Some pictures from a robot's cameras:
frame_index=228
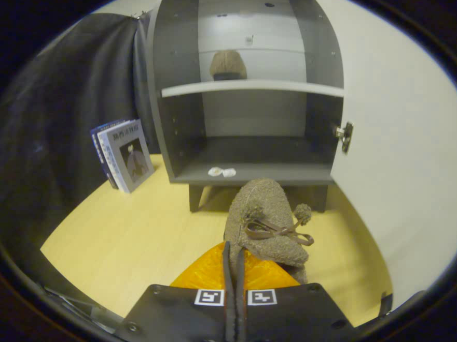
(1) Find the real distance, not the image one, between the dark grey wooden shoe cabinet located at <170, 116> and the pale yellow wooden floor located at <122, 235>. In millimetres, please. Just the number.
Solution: 346
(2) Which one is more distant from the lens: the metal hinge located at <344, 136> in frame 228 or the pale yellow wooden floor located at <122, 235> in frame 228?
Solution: pale yellow wooden floor
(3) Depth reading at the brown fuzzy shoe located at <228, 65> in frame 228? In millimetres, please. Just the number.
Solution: 244
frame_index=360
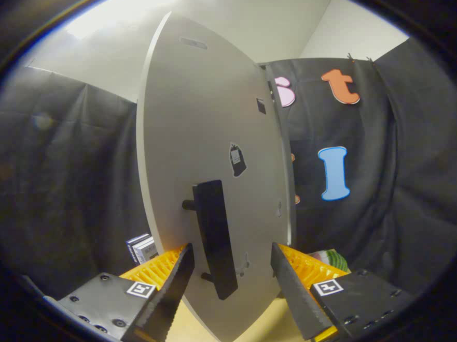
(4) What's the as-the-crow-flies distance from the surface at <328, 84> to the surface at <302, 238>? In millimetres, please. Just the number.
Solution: 1060
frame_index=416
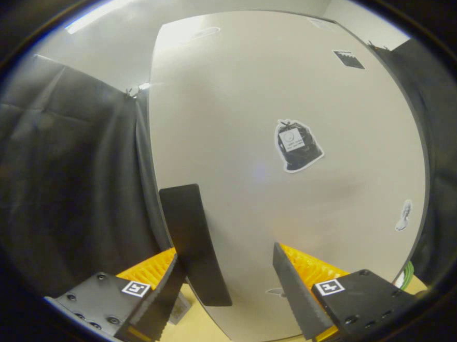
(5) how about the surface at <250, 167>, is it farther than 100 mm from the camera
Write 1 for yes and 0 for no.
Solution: 1
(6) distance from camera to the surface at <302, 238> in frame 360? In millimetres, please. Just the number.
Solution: 869
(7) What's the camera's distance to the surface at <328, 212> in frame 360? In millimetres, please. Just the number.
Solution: 803
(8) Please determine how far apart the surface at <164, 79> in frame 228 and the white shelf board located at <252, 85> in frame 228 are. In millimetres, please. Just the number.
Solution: 166
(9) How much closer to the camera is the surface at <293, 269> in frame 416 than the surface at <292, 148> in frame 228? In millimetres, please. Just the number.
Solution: 358
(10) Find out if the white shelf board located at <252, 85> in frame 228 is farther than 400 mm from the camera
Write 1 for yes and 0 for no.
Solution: 0
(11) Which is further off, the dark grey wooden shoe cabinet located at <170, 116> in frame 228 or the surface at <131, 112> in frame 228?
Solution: surface at <131, 112> in frame 228
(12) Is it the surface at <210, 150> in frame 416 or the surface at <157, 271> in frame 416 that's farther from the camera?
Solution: surface at <210, 150> in frame 416
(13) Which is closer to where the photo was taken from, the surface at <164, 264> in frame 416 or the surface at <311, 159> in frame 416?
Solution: surface at <164, 264> in frame 416
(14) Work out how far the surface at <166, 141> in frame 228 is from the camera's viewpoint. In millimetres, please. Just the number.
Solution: 310
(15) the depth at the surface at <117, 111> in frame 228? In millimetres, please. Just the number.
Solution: 732
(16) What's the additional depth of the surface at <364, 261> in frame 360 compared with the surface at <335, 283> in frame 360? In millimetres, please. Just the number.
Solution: 653
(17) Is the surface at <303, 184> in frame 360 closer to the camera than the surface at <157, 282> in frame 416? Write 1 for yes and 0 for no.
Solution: 0
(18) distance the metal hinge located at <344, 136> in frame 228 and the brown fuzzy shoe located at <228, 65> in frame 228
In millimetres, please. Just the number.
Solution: 247
